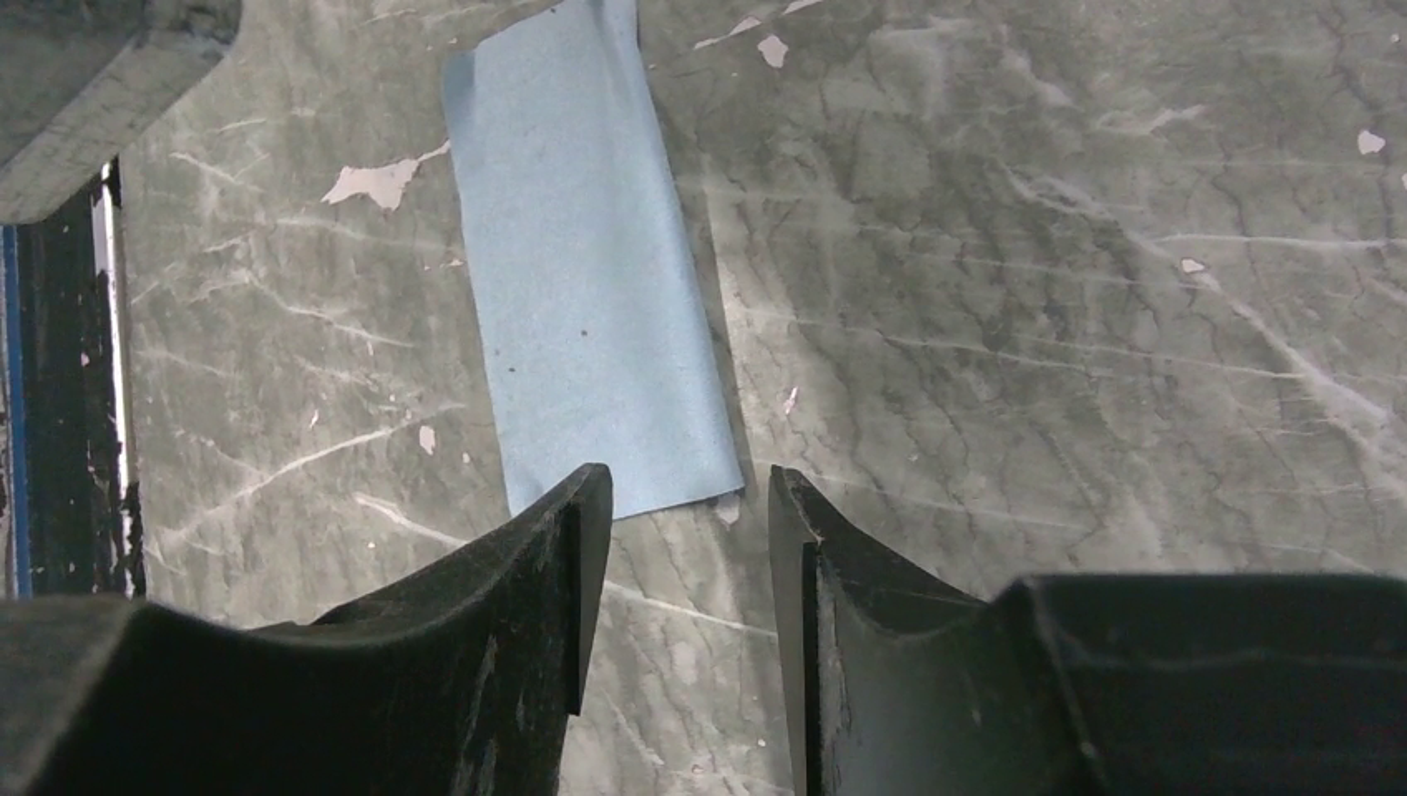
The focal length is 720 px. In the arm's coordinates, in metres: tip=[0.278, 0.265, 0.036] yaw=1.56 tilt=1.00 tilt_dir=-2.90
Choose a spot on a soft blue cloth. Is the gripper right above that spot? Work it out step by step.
Soft blue cloth: pixel (598, 352)
Going straight down, the gripper lands at: (734, 480)
Offset right in the image ≈ -0.037 m
Offset up in the image ≈ 0.034 m
Image right, in the arm's axes = (cos(yaw), sin(yaw)) = (cos(1.56), sin(1.56)) = (0.011, 1.000)
Image up, in the arm's axes = (-sin(yaw), cos(yaw)) = (-1.000, 0.011)
Move = offset right × image right + offset up × image up = -0.037 × (0.011, 1.000) + 0.034 × (-1.000, 0.011) = (-0.034, -0.037) m
Target = tip + move = (0.278, 0.265) + (-0.034, -0.037) = (0.244, 0.228) m
Distance to move = √((-0.034)² + (-0.037)²) = 0.050 m
Lined up (within 0.02 m)? 0.050 ≥ 0.02, so no
